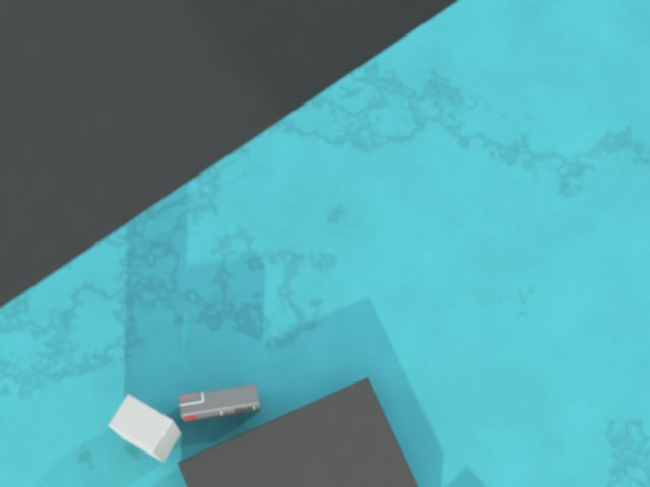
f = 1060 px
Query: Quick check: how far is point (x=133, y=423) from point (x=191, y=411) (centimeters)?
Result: 4.6 cm.
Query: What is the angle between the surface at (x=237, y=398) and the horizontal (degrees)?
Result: 0°.
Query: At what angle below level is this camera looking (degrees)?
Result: 73°.
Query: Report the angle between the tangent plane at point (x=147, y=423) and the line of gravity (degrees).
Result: 90°.
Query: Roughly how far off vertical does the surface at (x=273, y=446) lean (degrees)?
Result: 90°.
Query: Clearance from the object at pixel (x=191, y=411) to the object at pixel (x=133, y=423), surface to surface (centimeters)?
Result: 0.7 cm.
